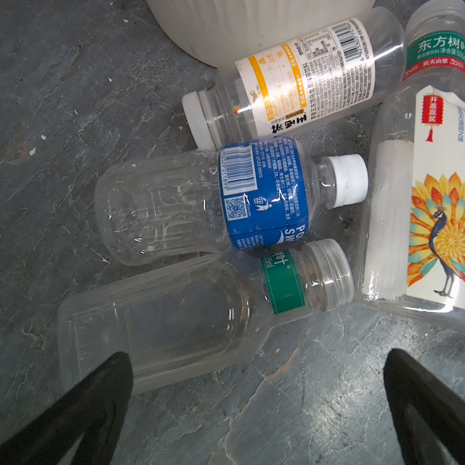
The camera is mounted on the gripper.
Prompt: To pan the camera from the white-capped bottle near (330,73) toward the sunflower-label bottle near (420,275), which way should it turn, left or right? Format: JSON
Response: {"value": "right"}

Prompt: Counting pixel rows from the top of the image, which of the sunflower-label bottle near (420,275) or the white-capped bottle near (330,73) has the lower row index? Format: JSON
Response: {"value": "the white-capped bottle"}

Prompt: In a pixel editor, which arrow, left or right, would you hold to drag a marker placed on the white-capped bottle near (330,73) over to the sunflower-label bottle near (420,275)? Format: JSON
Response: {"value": "right"}

